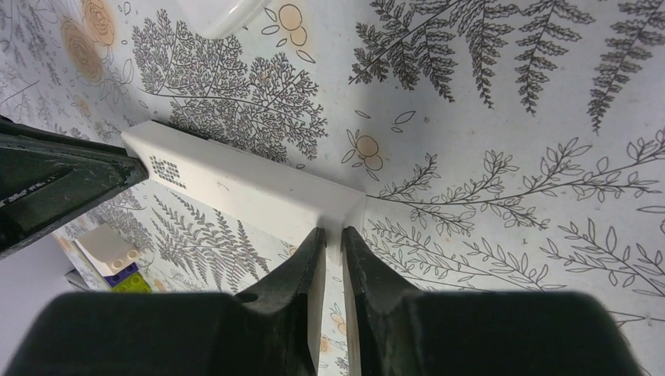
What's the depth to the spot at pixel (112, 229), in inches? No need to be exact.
14 inches
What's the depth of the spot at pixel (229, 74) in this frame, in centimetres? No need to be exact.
17 centimetres
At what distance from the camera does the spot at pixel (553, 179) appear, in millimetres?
113 millimetres
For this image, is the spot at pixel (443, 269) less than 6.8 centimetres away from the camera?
no
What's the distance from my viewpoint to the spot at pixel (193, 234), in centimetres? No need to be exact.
27 centimetres
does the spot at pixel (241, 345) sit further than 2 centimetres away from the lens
yes
